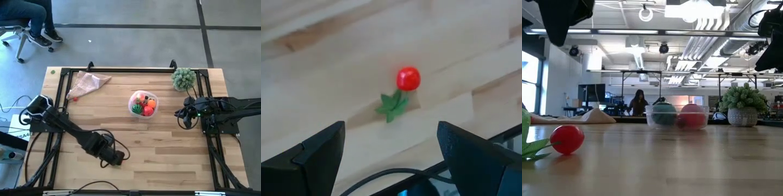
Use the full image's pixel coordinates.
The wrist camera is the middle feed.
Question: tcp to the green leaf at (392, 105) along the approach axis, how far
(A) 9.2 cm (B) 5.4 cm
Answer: A

